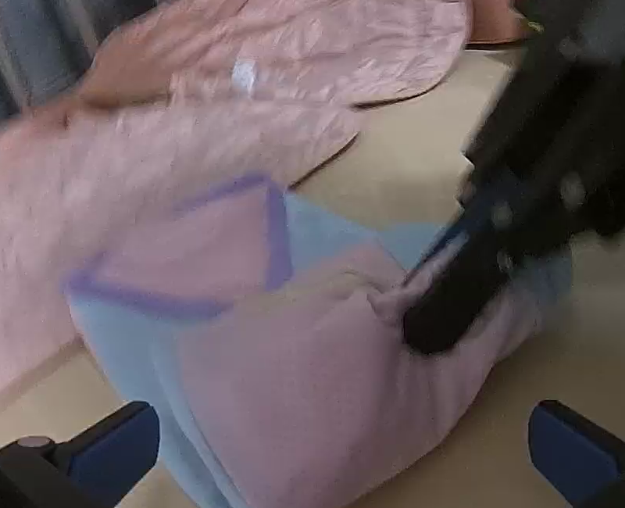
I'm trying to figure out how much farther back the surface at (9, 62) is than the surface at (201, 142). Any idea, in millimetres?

About 215 mm.

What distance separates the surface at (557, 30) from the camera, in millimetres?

Roughly 183 mm.

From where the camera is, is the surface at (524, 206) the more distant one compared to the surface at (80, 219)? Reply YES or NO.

NO

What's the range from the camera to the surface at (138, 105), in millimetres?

It's about 764 mm away.

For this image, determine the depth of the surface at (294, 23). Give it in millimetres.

667 mm.

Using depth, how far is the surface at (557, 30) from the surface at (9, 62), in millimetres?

Estimated: 790 mm.

